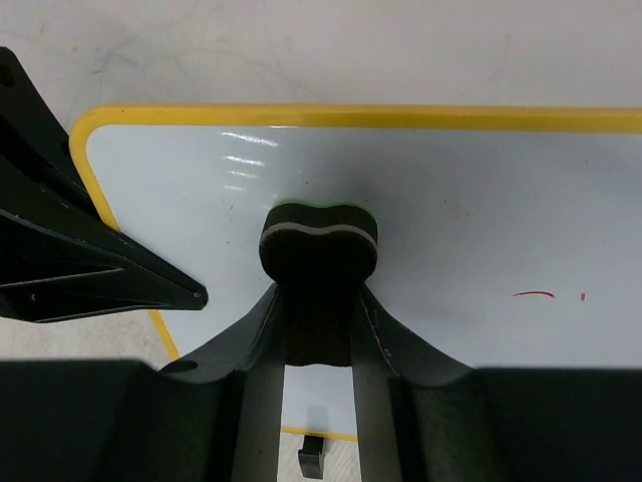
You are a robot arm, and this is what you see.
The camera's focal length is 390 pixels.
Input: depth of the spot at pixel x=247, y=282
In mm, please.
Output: It's about 164 millimeters away.
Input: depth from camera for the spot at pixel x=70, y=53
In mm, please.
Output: Estimated at 313 millimeters.
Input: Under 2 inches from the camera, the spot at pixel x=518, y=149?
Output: No
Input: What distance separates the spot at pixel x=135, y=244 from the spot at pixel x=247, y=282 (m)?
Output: About 0.047 meters apart.
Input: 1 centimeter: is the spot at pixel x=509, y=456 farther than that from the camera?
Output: Yes
